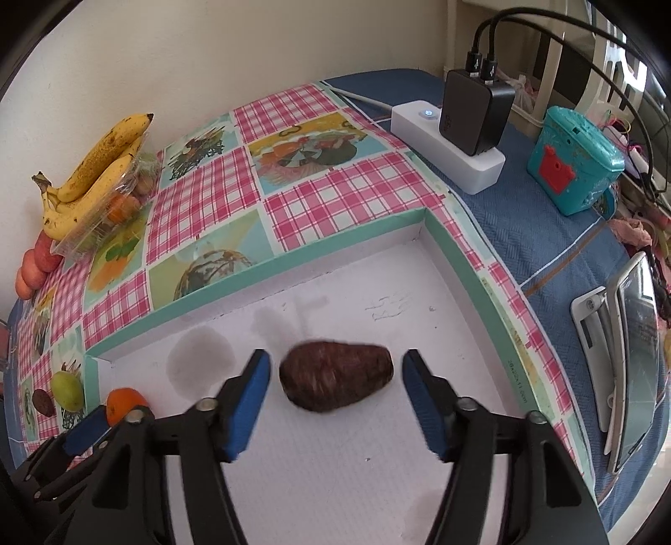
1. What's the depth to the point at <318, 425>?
12.5 cm
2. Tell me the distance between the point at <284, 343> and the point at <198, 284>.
8.1 cm
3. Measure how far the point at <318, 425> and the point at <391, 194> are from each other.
15.9 cm
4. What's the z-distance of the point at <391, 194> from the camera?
17.5 cm
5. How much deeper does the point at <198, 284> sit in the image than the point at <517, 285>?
2.8 cm
